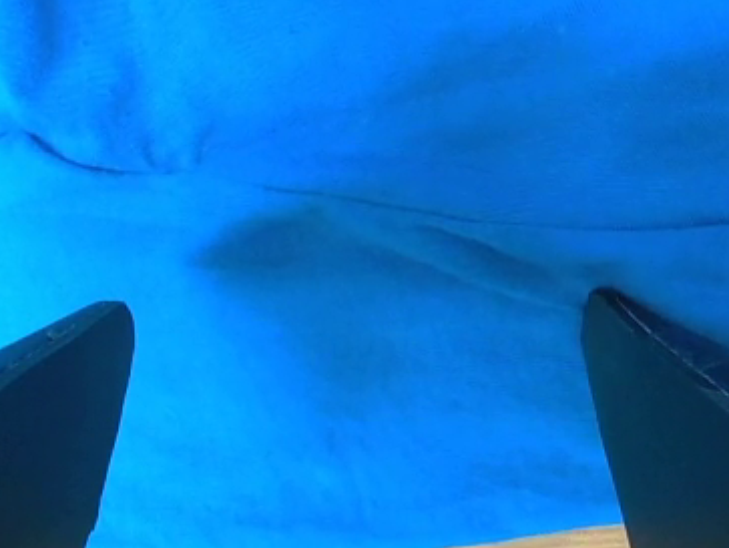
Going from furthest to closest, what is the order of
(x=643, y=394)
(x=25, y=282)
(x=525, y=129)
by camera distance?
(x=25, y=282) → (x=525, y=129) → (x=643, y=394)

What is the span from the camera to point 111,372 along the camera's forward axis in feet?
0.464

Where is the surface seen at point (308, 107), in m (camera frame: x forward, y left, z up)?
(0.149, 0.011, 0.032)

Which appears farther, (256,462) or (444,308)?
(256,462)

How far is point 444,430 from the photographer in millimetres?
175

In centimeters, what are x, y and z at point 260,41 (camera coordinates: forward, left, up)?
(14.5, 1.9, 4.3)

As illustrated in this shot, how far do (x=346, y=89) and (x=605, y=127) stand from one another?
1.85 inches

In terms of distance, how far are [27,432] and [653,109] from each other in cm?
10.9

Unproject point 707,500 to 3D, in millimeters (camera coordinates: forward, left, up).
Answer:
(96, -41, -27)

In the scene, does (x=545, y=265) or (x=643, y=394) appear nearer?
(x=643, y=394)

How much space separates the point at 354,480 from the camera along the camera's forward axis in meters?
0.189

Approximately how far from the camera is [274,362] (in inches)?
7.07

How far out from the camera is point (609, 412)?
0.455 ft

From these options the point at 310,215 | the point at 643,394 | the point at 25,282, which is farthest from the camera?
the point at 25,282

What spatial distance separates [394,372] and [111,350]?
60mm

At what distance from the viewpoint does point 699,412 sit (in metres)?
0.097

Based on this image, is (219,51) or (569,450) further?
(569,450)

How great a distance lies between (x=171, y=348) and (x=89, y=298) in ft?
0.073

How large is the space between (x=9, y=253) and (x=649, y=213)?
0.141 meters

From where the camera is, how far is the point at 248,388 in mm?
185

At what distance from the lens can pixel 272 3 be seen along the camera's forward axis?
0.141 metres

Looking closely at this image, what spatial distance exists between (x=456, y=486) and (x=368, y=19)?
0.105m

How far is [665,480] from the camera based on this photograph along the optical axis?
0.110m
